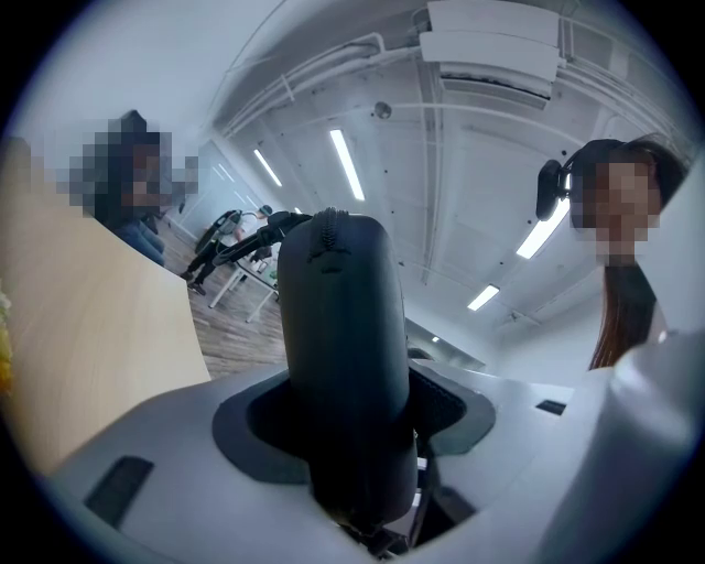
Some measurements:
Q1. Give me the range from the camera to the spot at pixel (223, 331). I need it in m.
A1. 1.66

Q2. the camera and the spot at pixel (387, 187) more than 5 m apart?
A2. no

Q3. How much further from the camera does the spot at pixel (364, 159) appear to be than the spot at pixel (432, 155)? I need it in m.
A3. 0.94

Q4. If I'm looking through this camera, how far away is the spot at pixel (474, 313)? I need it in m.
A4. 4.11

